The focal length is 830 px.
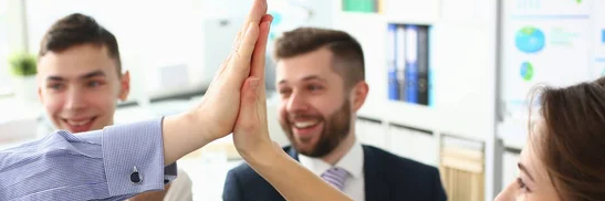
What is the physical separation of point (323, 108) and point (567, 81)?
121 centimetres

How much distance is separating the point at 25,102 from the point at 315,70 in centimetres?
247

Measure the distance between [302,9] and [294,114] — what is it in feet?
7.53

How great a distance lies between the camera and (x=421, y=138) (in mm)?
3920

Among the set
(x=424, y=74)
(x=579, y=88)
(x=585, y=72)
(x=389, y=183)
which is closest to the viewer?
(x=579, y=88)

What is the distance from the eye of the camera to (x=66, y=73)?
2.09m

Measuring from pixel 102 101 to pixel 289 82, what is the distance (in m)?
0.56

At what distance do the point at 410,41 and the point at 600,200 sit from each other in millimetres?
2681

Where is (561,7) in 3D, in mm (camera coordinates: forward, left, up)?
(3167, -983, 355)

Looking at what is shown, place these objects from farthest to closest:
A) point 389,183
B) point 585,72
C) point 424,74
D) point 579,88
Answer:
point 424,74
point 585,72
point 389,183
point 579,88

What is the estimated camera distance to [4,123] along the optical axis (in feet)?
12.8

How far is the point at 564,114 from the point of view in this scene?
1.26 metres

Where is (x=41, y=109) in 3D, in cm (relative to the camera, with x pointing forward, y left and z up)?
(423, 133, -5)

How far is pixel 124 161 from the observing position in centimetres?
134

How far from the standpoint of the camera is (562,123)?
126cm

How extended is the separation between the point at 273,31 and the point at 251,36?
332 cm

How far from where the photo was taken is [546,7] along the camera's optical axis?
323 centimetres

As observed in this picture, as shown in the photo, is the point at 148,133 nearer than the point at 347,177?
Yes

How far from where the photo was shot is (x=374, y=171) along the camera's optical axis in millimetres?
2264

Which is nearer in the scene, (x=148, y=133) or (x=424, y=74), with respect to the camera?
(x=148, y=133)

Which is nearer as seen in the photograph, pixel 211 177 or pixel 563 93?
pixel 563 93

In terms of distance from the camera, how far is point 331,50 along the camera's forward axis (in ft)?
8.16

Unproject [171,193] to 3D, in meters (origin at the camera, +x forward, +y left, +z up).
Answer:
(2.16, 0.34, -0.24)
